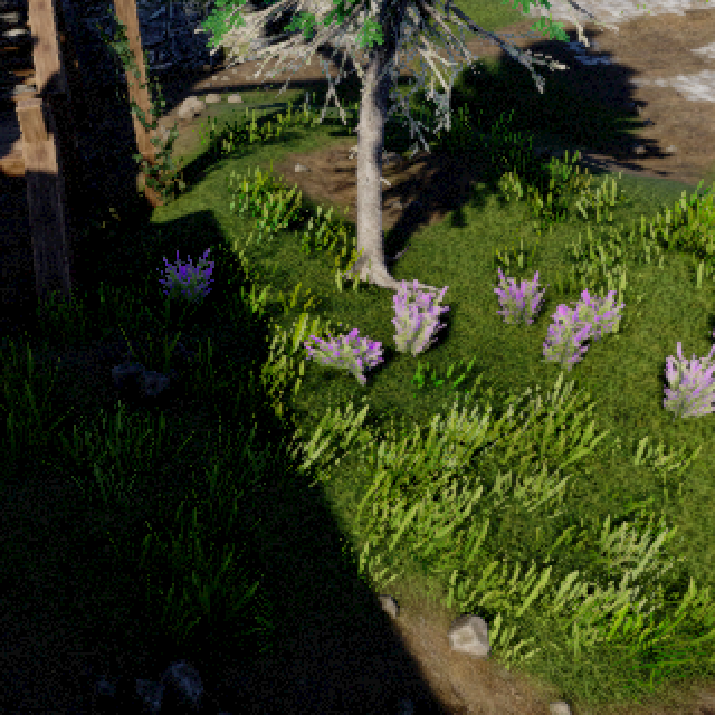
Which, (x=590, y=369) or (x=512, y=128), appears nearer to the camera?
(x=590, y=369)

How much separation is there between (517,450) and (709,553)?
177 cm

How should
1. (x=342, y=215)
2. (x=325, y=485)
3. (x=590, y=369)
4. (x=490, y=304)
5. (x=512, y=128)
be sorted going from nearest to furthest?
(x=325, y=485), (x=590, y=369), (x=490, y=304), (x=342, y=215), (x=512, y=128)

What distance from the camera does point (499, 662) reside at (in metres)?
5.09

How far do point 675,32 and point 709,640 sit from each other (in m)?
19.1

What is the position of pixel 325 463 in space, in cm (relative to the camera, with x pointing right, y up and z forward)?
(-31, -92, 600)

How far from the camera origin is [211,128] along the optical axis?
42.8ft

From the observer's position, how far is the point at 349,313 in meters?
8.80

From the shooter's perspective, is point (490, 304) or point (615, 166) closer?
point (490, 304)

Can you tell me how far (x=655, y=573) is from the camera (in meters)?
6.31

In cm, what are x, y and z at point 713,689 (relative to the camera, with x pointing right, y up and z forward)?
(254, -246, 545)

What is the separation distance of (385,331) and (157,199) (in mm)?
4293

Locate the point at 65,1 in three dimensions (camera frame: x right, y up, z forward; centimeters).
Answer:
(-686, 812, 1686)

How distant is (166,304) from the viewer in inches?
291

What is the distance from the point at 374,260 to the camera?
31.5 feet

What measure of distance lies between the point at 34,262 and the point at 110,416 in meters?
3.22

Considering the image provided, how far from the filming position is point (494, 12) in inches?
905

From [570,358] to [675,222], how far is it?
9.28ft

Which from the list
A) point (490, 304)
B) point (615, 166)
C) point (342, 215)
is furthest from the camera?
point (615, 166)

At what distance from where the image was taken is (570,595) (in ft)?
18.2

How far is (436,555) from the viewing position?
18.3 ft

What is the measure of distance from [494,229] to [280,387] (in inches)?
214
